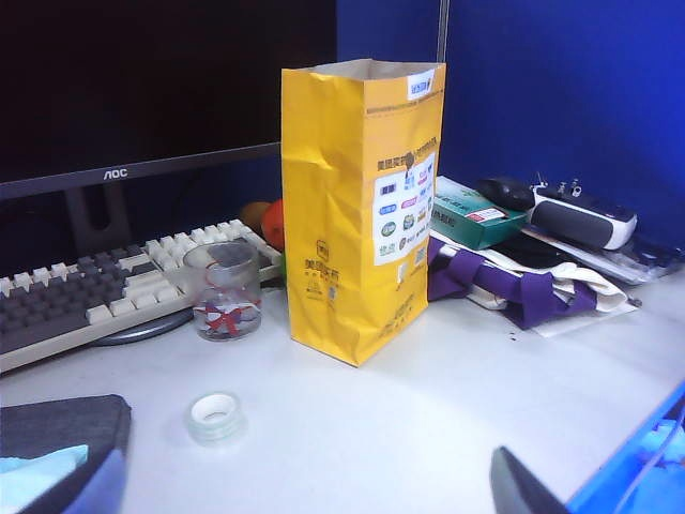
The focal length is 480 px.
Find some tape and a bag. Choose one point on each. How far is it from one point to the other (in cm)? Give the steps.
Tape: pixel (215, 416), depth ~ 42.9 cm
Bag: pixel (360, 213), depth ~ 41.8 cm
Gap in the image plane ~ 21.8 cm
Depth gap = 42.9 - 41.8 = 1.1 cm
Straight-line distance = sqrt(gap in the image plane**2 + depth gap**2) = sqrt(21.8**2 + 1.1**2) = 21.8 cm
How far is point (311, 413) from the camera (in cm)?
43.1
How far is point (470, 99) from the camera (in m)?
0.924
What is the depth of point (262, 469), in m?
0.376
